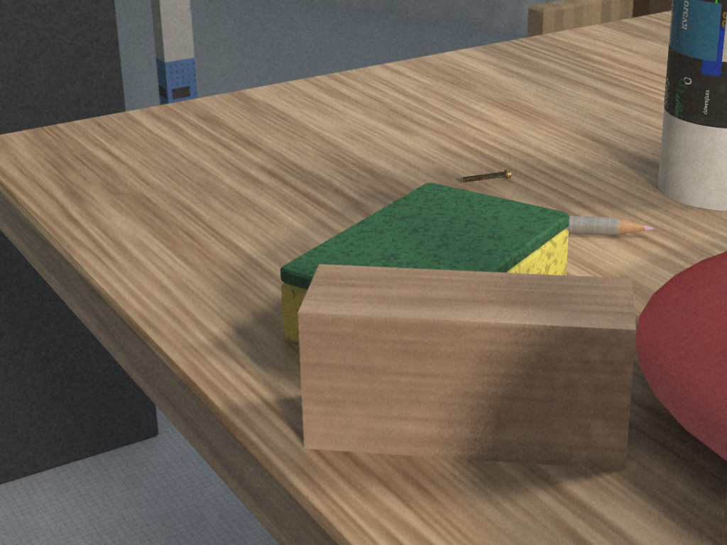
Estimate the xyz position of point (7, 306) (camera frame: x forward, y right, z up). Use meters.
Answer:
(1.509, -0.415, -0.039)

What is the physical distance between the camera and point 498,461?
0.42 m

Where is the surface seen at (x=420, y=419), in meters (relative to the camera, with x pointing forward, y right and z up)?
(0.415, 0.018, -0.047)

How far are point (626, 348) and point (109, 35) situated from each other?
1.16 meters

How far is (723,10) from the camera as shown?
22.33 inches

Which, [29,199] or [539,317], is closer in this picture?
[539,317]

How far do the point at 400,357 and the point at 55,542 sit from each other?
1.17 metres

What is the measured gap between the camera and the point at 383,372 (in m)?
0.41

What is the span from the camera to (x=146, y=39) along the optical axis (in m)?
3.52

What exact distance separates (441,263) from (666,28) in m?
0.49

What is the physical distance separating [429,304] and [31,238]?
0.28 metres

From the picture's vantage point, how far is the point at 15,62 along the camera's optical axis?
1.41 m

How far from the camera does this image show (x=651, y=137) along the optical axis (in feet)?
2.29

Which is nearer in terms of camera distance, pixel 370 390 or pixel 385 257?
pixel 370 390

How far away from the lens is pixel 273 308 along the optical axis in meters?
0.52

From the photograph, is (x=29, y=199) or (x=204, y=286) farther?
(x=29, y=199)

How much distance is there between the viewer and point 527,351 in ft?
1.31
